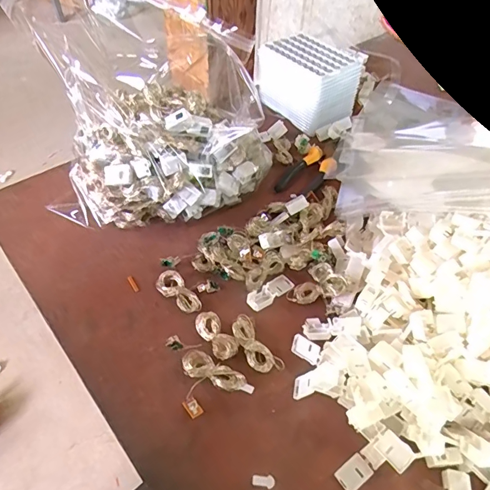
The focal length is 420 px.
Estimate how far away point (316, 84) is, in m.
0.61
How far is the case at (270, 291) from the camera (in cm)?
45.5
